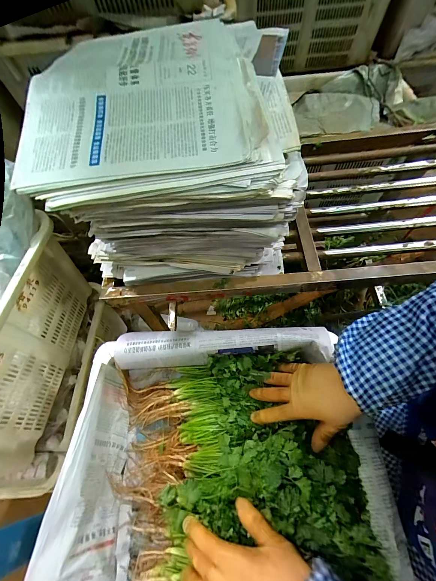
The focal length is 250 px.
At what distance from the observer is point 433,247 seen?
51.2cm

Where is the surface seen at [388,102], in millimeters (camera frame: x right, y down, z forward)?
(686, -758, 1015)

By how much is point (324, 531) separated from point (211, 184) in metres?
0.433

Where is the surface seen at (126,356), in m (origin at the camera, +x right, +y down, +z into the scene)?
(-0.166, 0.119, 0.458)

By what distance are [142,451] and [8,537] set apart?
0.206m

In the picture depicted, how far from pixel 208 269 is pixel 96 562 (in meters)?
0.456

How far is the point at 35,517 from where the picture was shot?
0.426 m

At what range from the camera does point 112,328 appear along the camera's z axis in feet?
4.098

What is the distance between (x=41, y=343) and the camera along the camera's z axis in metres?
0.700

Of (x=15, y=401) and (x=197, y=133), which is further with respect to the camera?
(x=15, y=401)

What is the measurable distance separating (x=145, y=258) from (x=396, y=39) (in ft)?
4.917

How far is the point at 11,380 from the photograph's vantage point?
0.616 meters

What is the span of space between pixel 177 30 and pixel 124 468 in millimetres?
791

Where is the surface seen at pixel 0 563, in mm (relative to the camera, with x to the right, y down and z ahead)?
(-302, 379, 351)

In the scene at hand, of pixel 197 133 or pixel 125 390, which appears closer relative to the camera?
pixel 197 133

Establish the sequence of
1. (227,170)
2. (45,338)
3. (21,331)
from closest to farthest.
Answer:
(227,170) → (21,331) → (45,338)

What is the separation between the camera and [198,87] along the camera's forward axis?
335 mm

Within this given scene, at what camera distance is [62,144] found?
314mm

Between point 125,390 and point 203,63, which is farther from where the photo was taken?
point 125,390

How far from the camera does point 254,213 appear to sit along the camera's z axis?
12.29 inches

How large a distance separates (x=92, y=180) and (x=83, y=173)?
0.055ft

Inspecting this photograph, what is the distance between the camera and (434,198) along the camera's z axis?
571 mm

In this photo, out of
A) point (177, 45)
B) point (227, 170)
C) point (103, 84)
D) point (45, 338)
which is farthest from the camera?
point (45, 338)
